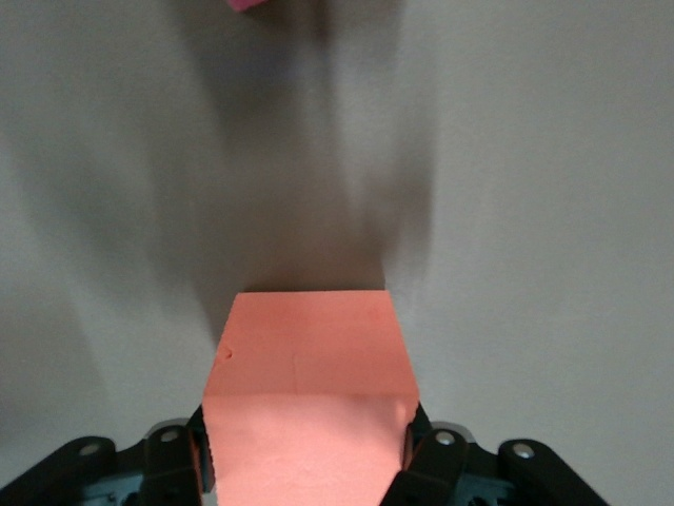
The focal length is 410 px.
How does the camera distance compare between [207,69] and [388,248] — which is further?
[388,248]

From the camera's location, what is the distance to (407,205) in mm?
157

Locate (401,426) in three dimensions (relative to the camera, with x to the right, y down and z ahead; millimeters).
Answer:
(18, 49, 117)

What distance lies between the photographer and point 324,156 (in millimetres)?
146

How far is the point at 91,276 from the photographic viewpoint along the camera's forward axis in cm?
15.6

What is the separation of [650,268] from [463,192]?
0.319ft

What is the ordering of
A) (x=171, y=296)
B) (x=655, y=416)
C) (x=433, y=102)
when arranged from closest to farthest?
(x=433, y=102)
(x=171, y=296)
(x=655, y=416)

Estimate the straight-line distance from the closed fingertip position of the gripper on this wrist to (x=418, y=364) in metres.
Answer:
0.05

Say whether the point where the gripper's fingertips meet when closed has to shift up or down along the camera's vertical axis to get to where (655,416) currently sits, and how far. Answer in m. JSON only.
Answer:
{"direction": "down", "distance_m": 0.024}

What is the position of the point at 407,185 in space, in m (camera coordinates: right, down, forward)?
(0.025, -0.027, 0.153)

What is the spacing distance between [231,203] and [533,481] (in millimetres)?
125

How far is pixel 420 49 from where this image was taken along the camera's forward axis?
0.442 ft

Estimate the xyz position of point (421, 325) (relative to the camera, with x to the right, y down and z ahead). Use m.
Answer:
(0.036, 0.030, 0.180)

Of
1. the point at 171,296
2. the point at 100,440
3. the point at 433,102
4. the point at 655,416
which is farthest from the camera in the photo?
the point at 655,416

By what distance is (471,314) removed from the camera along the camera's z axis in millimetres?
180

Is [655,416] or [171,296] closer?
[171,296]

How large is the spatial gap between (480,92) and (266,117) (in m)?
0.07

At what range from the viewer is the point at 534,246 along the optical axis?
0.555ft

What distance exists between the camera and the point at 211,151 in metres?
0.14

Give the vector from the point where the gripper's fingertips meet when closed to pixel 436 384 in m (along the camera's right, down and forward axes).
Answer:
(0.056, -0.002, 0.030)

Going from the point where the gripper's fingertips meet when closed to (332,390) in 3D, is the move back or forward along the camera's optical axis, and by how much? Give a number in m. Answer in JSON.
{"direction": "back", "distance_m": 0.050}

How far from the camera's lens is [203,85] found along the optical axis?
133mm

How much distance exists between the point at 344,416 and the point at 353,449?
0.041ft

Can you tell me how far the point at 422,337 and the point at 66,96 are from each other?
6.37 inches

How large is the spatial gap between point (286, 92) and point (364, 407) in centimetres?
10.3

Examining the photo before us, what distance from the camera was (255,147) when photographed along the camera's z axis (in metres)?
0.14

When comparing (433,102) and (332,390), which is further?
(433,102)
